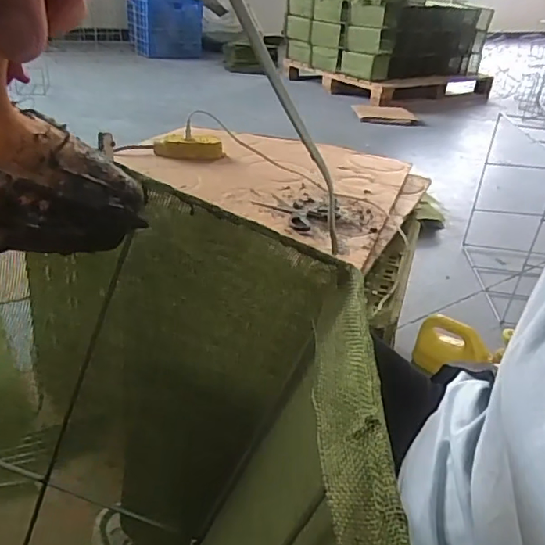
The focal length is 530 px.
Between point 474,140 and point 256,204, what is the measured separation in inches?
79.03

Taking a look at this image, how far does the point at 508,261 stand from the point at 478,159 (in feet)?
3.215

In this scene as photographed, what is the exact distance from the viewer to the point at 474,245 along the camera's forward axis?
153.0cm

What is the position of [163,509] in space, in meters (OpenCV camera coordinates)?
(-0.090, 0.193, 0.441)

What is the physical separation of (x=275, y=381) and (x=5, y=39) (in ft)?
0.862

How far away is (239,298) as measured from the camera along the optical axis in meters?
0.330

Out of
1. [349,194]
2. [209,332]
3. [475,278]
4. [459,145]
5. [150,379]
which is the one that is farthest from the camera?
[459,145]

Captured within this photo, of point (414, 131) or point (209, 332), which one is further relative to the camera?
point (414, 131)

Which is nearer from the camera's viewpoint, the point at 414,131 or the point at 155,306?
the point at 155,306

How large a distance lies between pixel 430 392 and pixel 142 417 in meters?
0.316

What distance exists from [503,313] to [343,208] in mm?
607

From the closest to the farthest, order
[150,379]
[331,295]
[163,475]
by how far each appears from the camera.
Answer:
[331,295] < [150,379] < [163,475]

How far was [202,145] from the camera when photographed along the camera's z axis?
102.0 centimetres

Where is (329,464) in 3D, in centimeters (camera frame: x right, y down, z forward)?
(2.0, 6.9, 19.6)

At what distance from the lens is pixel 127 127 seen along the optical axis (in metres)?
2.192

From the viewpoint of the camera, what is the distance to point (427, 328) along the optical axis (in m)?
0.824

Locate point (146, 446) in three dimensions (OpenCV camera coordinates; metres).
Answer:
(-0.098, 0.135, 0.417)

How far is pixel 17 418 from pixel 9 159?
0.722 metres

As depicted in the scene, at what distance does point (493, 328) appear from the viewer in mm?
1219

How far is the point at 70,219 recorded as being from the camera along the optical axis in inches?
8.38

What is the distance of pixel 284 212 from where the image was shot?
2.728 feet

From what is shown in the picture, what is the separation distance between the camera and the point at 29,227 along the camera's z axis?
0.198 metres

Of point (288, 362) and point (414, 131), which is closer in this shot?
point (288, 362)
